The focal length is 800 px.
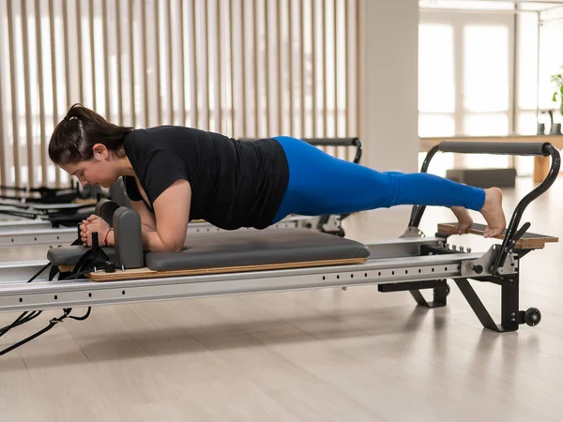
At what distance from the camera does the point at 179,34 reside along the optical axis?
626 cm

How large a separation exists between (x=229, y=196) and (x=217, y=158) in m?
0.12

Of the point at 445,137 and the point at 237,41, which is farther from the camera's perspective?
the point at 445,137

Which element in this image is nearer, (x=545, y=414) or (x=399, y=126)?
(x=545, y=414)

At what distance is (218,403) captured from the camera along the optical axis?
1877 millimetres

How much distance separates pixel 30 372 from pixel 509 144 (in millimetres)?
1585

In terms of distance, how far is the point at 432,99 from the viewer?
33.4ft

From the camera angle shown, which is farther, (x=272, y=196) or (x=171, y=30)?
(x=171, y=30)

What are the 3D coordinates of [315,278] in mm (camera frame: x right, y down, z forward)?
(98, 191, 2275)

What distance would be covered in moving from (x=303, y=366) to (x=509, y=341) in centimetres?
67

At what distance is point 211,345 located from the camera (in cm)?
241

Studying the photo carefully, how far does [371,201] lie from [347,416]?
2.72 feet

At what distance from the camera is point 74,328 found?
267 cm

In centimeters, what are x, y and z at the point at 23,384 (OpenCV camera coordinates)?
(-66, 45, 205)

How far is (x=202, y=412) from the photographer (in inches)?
71.6

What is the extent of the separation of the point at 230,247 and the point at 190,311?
0.66 metres

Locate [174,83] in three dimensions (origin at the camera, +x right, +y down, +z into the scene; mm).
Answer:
(-843, -1006, 6312)

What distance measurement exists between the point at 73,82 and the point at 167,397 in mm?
4600

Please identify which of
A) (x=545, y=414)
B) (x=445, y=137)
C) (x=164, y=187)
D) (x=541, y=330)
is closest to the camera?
(x=545, y=414)

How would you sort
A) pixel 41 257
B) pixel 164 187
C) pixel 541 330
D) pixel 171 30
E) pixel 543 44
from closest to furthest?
1. pixel 164 187
2. pixel 541 330
3. pixel 41 257
4. pixel 171 30
5. pixel 543 44

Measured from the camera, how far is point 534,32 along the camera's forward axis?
10469 millimetres

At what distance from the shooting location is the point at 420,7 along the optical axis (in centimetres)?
955

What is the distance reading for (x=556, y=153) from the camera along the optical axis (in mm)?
2373
